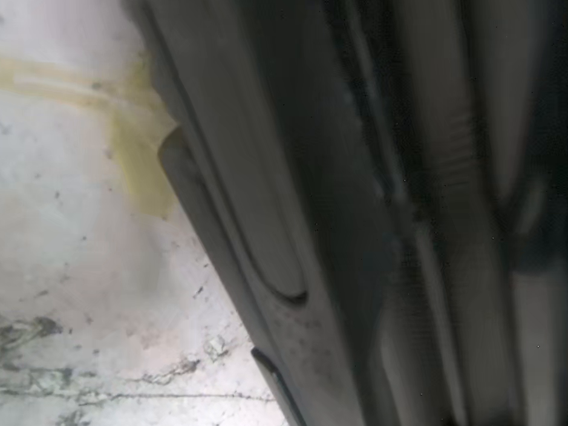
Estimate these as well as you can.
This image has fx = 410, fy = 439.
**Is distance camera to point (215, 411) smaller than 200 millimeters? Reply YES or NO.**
YES

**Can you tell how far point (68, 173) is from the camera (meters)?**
0.106 meters from the camera.

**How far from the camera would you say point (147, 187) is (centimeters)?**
The depth is 11.8 centimeters.

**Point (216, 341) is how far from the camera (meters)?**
Point (216, 341) sits about 0.137 meters away.

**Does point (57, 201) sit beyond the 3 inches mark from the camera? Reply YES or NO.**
YES

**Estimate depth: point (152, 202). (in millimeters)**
The camera is 120 millimeters from point (152, 202).

